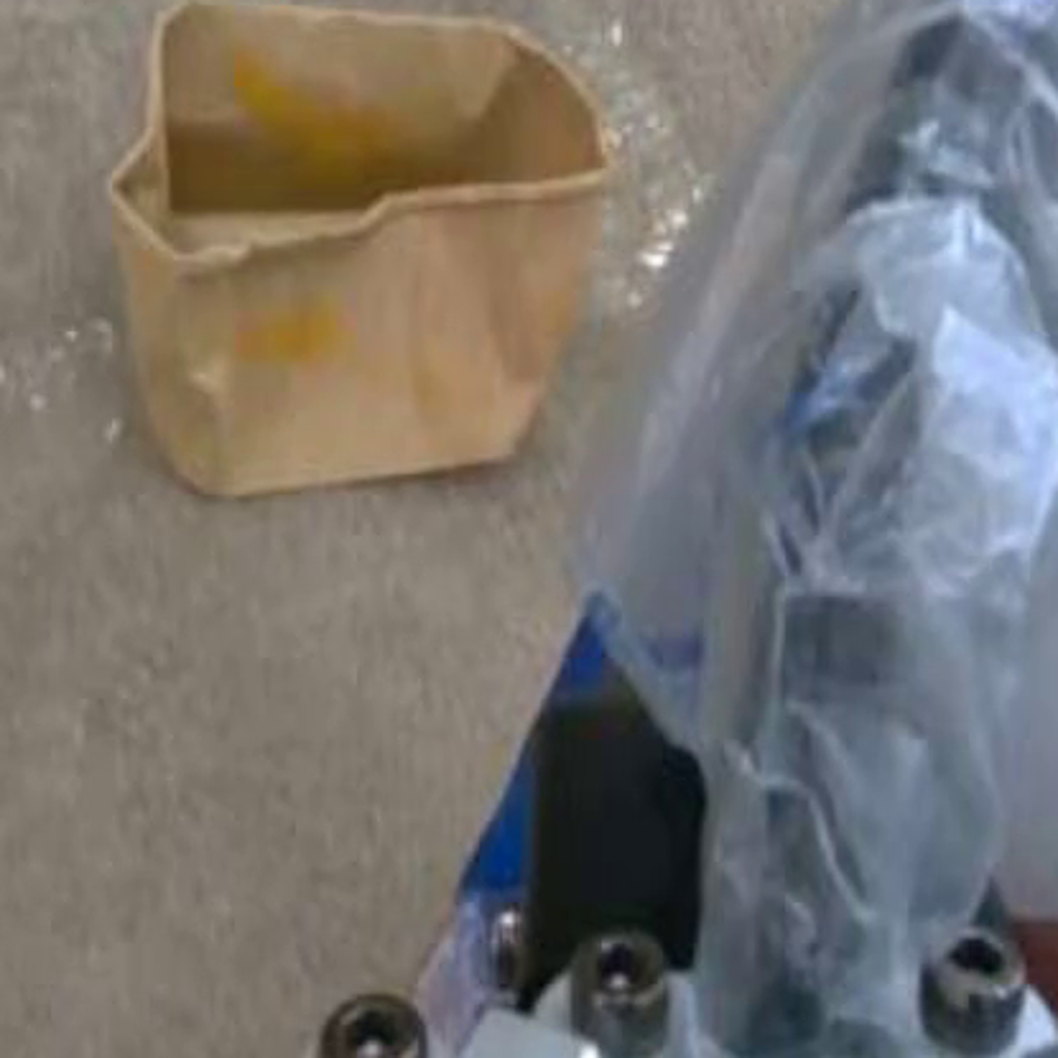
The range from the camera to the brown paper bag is 430 mm.
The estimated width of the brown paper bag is 166 mm.
